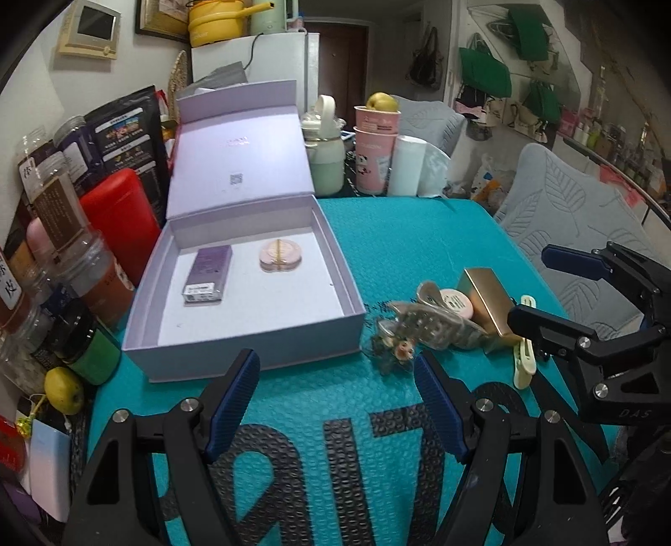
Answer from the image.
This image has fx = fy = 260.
Suppose a sheet of paper hides the photo's left half. Would most of the pink round tin @ (455, 299) be hidden?
Answer: no
Is the pixel column number of the purple carton @ (208, 273) lower than that of the image's centre column?
Answer: yes
